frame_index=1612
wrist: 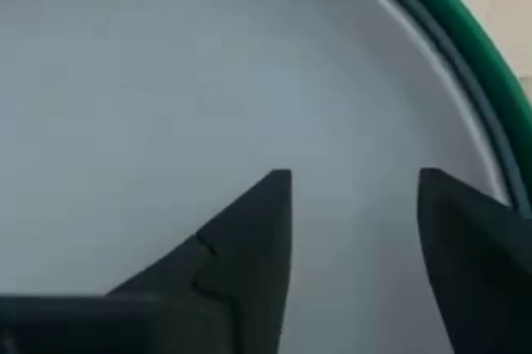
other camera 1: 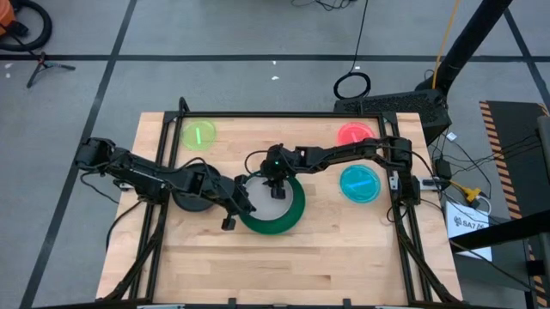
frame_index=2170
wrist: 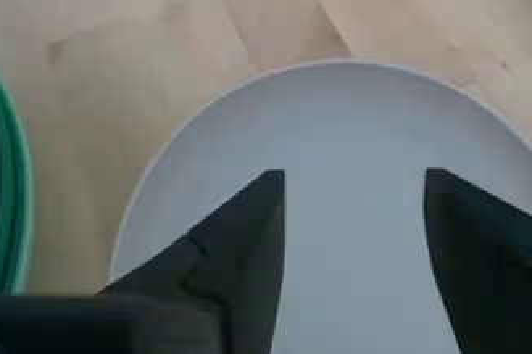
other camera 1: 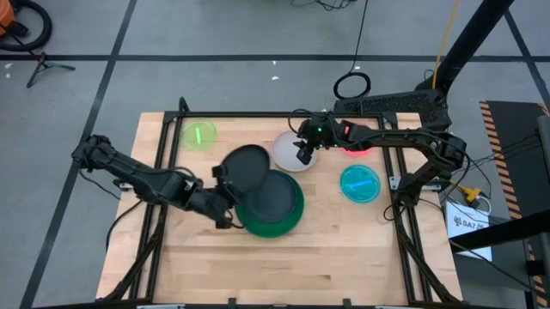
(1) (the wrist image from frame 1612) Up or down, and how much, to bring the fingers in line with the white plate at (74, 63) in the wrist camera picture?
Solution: up by 1.7 centimetres
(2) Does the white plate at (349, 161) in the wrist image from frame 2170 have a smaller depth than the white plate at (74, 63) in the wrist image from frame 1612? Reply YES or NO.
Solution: NO
